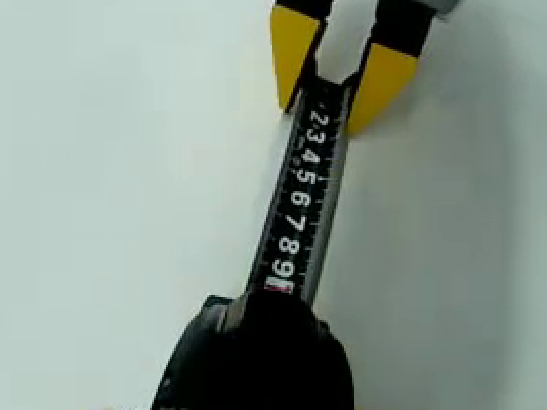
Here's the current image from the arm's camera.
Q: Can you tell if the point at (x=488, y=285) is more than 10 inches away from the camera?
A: No.
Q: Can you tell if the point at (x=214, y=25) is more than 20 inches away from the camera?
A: No.
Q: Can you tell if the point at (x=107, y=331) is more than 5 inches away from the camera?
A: Yes.
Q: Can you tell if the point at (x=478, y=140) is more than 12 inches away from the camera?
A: No.
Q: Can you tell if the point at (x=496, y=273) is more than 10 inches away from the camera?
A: No.
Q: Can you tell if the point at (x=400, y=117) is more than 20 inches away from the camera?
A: No.
